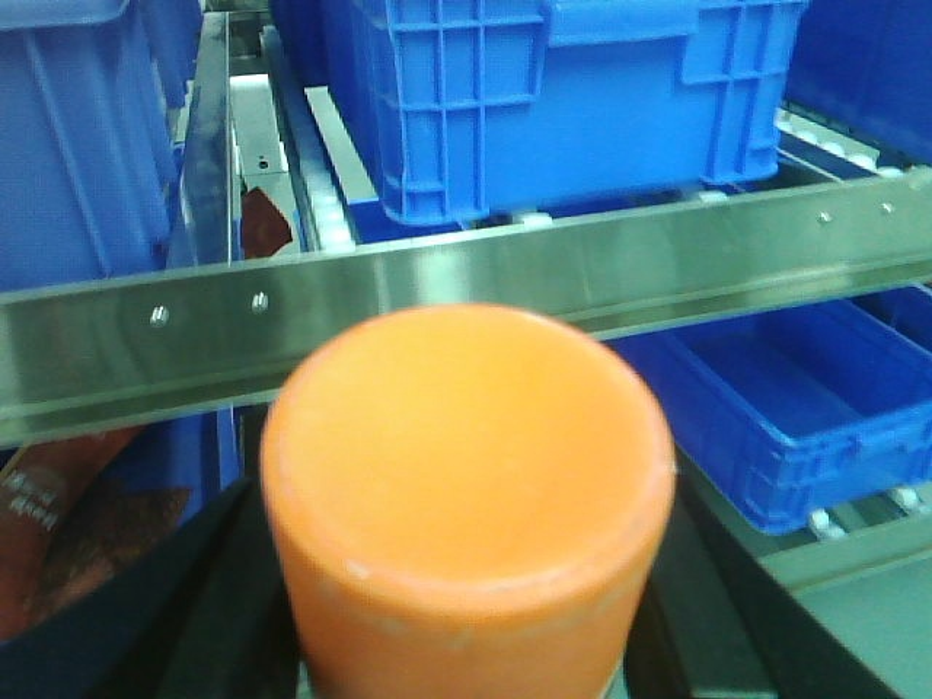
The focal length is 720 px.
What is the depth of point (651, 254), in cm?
53.1
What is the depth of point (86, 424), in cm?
43.4
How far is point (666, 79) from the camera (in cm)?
50.1
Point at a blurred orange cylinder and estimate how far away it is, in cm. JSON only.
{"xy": [466, 481], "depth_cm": 7.6}
